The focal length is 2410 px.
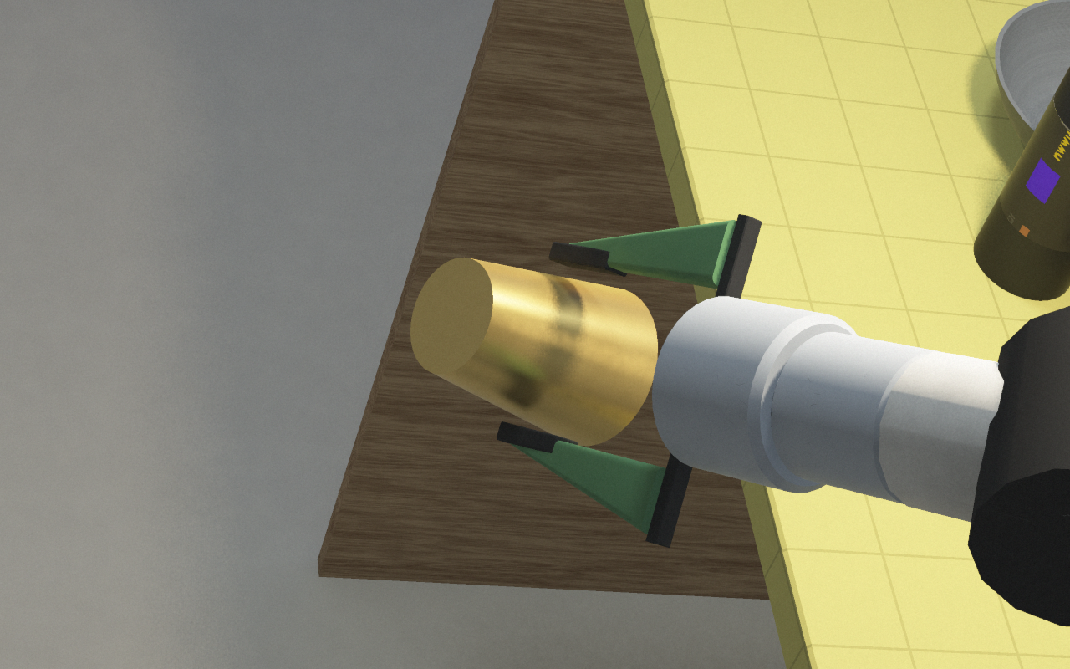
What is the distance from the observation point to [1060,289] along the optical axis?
4.505 ft

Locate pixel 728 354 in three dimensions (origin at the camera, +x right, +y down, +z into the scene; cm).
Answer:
(7.2, 0.8, 89.6)

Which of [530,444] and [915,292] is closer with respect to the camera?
[530,444]

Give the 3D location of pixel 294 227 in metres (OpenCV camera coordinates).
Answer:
(-0.255, -0.114, 2.557)

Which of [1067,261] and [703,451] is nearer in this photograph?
[703,451]

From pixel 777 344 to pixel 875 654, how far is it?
32.1cm

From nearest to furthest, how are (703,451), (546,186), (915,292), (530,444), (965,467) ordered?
(965,467) < (703,451) < (530,444) < (915,292) < (546,186)

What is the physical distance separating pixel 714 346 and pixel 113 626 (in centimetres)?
134.7

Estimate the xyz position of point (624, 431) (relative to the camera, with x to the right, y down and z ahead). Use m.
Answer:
(0.080, 0.086, 2.148)

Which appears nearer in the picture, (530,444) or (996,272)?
(530,444)

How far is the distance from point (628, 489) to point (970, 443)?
0.586 ft

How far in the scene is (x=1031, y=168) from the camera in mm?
1327

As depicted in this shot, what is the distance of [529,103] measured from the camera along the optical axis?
184.1 centimetres

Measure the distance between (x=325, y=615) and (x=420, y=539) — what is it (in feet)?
0.367

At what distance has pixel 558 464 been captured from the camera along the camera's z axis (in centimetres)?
98.5

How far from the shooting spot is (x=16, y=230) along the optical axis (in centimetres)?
244.9

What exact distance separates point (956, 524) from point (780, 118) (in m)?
0.305

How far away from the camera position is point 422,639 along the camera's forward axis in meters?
2.229

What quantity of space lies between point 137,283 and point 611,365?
4.891ft

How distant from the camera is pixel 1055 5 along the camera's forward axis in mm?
1498

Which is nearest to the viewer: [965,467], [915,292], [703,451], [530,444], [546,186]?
[965,467]

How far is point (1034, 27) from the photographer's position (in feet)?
4.897

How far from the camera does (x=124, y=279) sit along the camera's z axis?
8.009 feet
